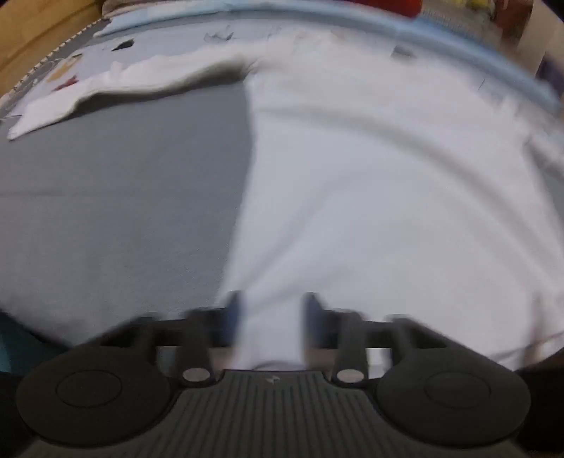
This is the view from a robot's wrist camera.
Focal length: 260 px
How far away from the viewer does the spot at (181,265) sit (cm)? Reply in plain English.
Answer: Along the camera's viewing axis, the spot at (181,265) is 17.2 cm out.
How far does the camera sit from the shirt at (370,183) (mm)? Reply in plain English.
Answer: Along the camera's viewing axis, the shirt at (370,183) is 209 mm out.
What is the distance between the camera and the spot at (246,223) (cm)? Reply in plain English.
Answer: The spot at (246,223) is at a depth of 18.9 cm.
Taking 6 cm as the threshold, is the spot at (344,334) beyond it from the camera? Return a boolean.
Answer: true
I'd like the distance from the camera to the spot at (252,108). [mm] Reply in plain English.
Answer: The distance between the lens and the spot at (252,108) is 263 mm.
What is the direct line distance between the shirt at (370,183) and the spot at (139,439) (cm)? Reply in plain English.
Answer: Going straight from the shirt at (370,183) to the spot at (139,439) covers 22.2 cm.
